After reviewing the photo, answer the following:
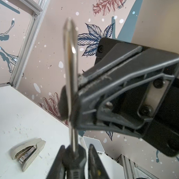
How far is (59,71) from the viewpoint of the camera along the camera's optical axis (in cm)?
61.9

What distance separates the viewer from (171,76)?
3.28 inches

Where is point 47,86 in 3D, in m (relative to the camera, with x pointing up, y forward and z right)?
(0.015, 0.650, -0.244)

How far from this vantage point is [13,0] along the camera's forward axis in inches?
17.11

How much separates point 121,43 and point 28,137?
1.476 feet

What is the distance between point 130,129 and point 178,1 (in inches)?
3.78

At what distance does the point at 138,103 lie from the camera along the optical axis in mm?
92

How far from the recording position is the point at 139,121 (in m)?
0.094

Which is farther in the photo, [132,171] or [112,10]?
[132,171]

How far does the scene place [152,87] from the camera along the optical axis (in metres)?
0.091

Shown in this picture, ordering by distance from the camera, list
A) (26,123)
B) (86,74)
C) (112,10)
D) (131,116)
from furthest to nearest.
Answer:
(112,10)
(26,123)
(131,116)
(86,74)

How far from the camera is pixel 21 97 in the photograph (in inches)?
22.61

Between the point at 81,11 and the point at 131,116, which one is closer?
the point at 131,116

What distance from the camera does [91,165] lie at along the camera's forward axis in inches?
3.10

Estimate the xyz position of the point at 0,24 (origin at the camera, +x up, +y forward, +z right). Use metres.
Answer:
(0.258, 0.435, -0.376)

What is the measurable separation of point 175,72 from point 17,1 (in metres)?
0.625

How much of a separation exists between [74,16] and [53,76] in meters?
0.304
